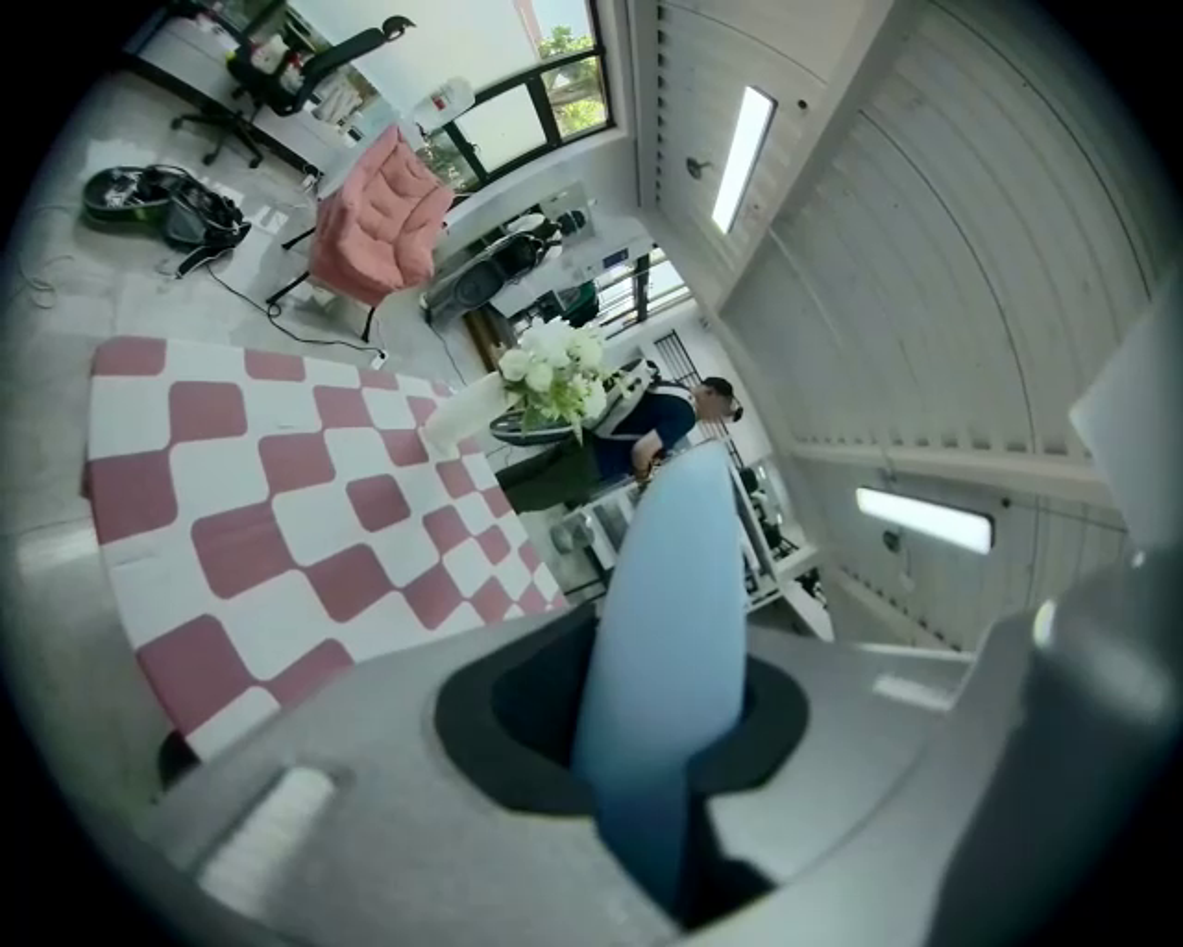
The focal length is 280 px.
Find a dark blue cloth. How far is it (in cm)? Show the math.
Pixel: (668, 415)
Opposite edges: (597, 461), (686, 401)
Size in the image = √((686 - 597)² + (461 - 401)²) = 107 px
True size ≈ 53.0 cm
Depth = focal length × true size / size in the image = 280 × 53.0 / 107 = 138.7 cm
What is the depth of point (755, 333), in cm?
279.6
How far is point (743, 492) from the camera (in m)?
2.868
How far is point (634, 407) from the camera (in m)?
1.323
